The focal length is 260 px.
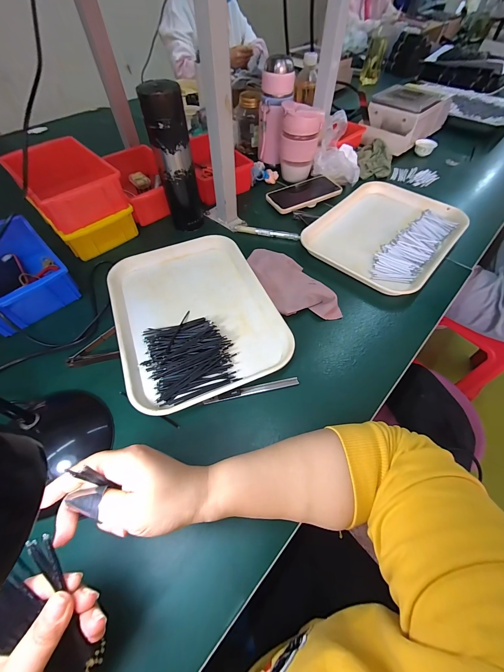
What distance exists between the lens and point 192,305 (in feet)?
1.40

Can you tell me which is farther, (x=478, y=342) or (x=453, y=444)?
(x=478, y=342)

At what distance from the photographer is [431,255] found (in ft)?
1.55

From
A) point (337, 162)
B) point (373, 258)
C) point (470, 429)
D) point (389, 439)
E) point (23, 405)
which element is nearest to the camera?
point (389, 439)

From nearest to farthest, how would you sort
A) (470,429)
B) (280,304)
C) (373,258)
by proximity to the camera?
(280,304), (373,258), (470,429)

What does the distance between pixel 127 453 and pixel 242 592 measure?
0.557 feet

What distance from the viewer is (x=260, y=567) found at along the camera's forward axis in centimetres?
25.2

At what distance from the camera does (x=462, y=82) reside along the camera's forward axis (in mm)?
997

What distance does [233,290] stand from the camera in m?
0.44

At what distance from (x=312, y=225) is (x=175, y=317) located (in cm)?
32.0

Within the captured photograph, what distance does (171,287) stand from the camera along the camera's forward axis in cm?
44.0

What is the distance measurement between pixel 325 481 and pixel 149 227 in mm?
553

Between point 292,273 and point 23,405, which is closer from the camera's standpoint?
point 23,405

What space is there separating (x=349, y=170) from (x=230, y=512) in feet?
2.26

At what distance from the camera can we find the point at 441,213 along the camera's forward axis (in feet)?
1.79

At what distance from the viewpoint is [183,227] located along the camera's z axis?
1.760 ft

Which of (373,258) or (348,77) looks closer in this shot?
(373,258)

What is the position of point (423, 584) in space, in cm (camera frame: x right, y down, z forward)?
(10.7, 15.4, 16.4)

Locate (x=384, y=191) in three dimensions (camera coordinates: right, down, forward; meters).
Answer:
(0.300, -0.325, 0.597)

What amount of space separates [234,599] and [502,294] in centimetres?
90.1

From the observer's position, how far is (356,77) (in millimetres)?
1110

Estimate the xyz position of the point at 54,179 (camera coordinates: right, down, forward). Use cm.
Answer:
(-31.3, -24.8, 41.9)

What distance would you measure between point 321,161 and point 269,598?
2.580 ft
